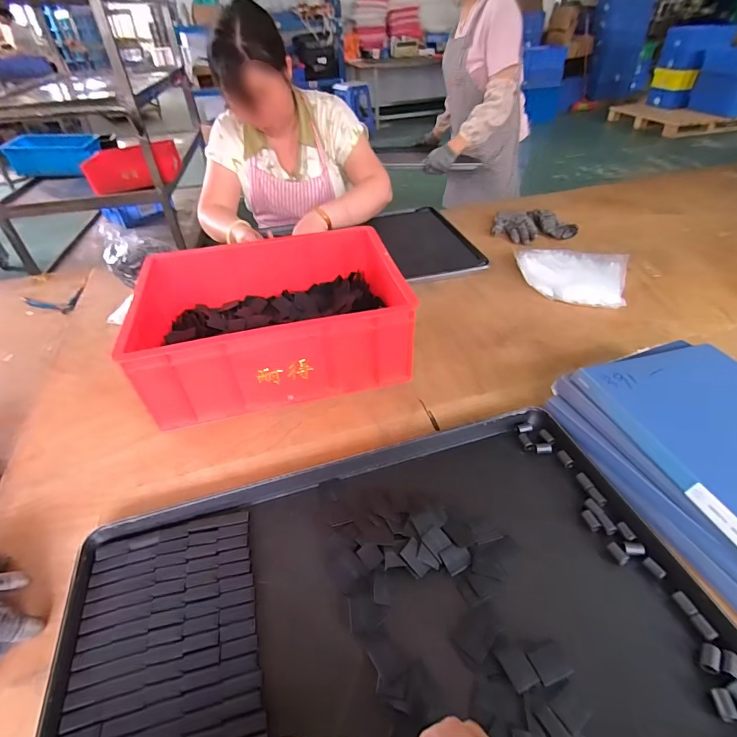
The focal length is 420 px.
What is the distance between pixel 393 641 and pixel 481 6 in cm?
166.2

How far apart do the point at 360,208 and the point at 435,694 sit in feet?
3.176

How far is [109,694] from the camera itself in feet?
1.227

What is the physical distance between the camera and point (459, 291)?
2.796ft

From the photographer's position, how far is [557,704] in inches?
14.10

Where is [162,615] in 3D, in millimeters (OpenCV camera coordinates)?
(-201, 241, 419)

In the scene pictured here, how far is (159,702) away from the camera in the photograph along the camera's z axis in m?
0.365

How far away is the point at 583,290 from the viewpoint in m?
0.819

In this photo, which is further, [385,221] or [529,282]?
[385,221]

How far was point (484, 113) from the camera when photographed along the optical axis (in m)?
1.346

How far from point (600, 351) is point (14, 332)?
113.0 centimetres

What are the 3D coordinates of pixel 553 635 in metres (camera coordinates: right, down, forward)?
(0.173, 0.249, 0.392)

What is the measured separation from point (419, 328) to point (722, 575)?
521 mm

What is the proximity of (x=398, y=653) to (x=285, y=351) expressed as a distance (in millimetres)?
376

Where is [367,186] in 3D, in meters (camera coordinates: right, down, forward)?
(-0.001, -0.461, 1.062)

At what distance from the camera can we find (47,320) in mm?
900

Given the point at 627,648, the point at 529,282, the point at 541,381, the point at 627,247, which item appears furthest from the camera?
the point at 627,247

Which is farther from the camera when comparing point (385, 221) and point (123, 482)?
point (385, 221)

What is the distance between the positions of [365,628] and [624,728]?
0.227 m

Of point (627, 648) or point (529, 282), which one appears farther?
point (529, 282)

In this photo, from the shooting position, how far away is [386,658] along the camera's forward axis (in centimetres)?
38.8

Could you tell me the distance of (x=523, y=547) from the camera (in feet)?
1.505

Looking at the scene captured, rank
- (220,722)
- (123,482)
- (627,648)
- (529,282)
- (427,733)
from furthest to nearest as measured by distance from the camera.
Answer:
(529,282), (123,482), (627,648), (220,722), (427,733)
